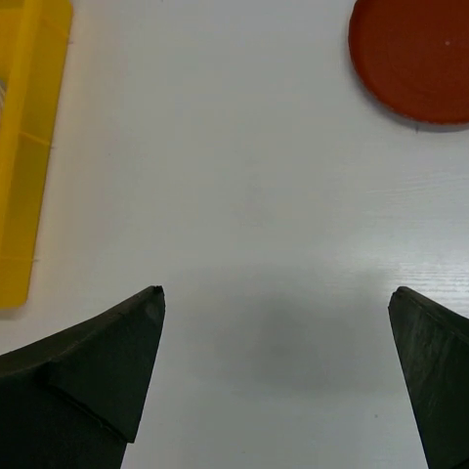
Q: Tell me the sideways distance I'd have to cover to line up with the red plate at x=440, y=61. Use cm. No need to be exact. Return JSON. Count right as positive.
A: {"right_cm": 14}
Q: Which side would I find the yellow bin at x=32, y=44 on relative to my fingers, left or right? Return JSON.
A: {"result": "left"}
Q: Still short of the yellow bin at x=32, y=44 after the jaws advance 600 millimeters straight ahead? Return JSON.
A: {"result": false}
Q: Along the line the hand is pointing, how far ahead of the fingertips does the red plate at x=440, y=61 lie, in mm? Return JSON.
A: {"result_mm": 258}
